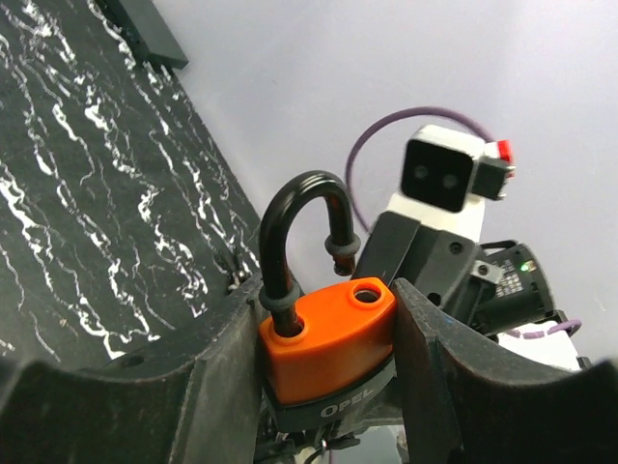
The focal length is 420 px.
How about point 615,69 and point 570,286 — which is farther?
point 570,286

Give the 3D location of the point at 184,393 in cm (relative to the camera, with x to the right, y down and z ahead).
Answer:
(-1.9, 2.5, 6.5)

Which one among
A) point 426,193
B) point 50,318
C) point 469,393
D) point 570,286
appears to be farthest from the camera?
point 570,286

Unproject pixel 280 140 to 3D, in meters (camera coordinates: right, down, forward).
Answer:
(-0.051, -0.168, 0.776)

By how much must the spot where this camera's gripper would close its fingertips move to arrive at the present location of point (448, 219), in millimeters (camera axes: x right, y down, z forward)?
(75, -26, 94)

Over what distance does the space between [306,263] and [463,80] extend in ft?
1.365

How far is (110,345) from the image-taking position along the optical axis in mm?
441

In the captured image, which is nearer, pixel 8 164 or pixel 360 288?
pixel 360 288

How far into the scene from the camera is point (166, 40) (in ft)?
2.598

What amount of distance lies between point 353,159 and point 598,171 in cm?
37.3

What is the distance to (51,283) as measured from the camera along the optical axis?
1.403 feet

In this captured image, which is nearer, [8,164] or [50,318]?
[50,318]

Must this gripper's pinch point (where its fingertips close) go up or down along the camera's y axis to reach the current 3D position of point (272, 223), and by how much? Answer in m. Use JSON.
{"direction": "up", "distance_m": 0.021}

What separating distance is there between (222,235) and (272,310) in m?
0.581

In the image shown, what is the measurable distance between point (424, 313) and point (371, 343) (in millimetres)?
24

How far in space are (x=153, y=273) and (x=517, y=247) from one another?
1.381ft

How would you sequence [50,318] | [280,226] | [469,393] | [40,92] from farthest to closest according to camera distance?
[40,92], [50,318], [280,226], [469,393]

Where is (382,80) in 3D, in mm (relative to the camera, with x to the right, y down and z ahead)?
(121, -247, 676)

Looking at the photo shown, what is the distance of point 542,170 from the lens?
0.607 m

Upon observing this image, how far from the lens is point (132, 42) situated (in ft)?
2.437

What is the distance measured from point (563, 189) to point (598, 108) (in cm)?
12.1

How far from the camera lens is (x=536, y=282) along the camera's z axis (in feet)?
0.878

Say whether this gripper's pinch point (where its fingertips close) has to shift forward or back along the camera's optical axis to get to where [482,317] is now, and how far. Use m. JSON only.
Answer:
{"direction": "forward", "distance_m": 0.127}

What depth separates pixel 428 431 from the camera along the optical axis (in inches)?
3.40

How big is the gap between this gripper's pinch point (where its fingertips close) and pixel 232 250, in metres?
0.543

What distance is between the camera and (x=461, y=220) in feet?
0.792

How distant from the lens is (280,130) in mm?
772
